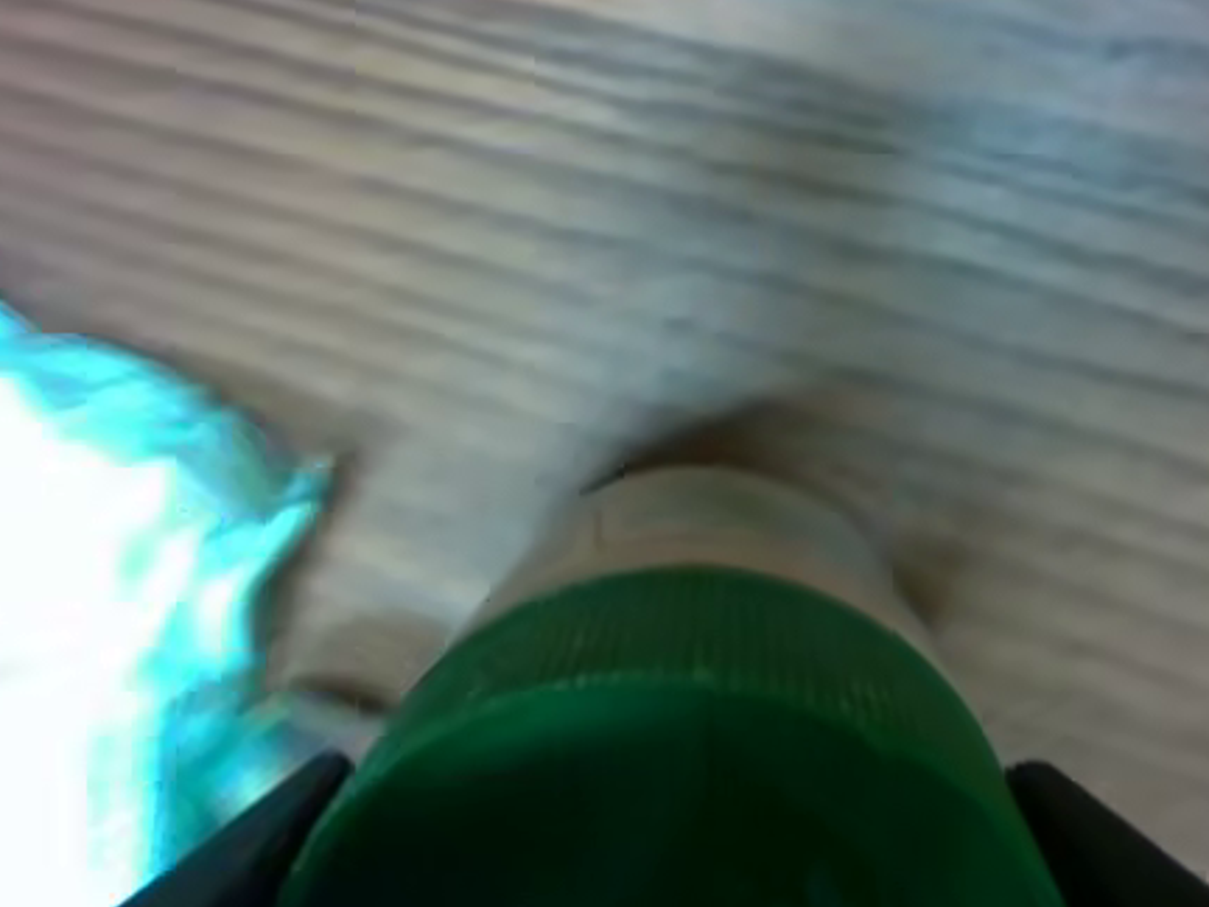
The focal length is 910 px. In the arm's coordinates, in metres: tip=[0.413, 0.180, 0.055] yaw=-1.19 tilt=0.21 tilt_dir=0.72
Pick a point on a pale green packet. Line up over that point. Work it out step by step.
Pale green packet: at (71, 508)
Going straight down, the gripper lands at: (733, 592)
Error right in the picture ≈ -0.105 m
Error up in the picture ≈ 0.017 m
Picture right, in the arm's axes = (cos(yaw), sin(yaw)) = (cos(-1.19), sin(-1.19)) = (0.372, -0.928)
Picture up, in the arm's axes = (-sin(yaw), cos(yaw)) = (0.928, 0.372)
Move = error right × picture right + error up × picture up = -0.105 × (0.372, -0.928) + 0.017 × (0.928, 0.372) = (-0.023, 0.104) m
Goal = tip + move = (0.413, 0.180) + (-0.023, 0.104) = (0.390, 0.284) m
Length of the move = √((-0.023)² + 0.104²) = 0.107 m
Lined up to begin with (within 0.02 m)? 0.107 ≥ 0.02, so no
